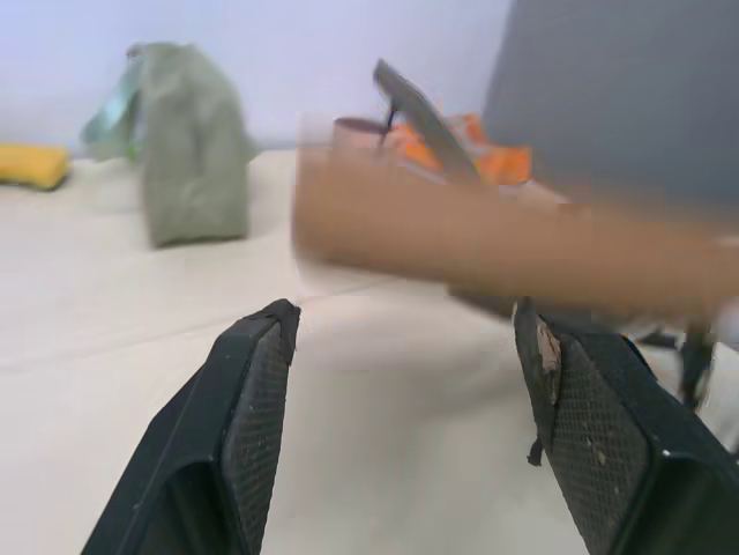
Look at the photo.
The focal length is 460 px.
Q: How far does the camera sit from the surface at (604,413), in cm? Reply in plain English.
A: The depth is 6.5 centimetres.
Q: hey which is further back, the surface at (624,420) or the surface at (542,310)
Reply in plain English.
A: I'd go with the surface at (542,310).
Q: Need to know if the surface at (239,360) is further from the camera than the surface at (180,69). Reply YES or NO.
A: NO
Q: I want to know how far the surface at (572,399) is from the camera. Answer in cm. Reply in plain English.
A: Around 7.4 centimetres.
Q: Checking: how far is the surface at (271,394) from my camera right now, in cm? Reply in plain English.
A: Estimated at 8.2 centimetres.
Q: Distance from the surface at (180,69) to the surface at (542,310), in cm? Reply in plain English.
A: About 48.4 centimetres.
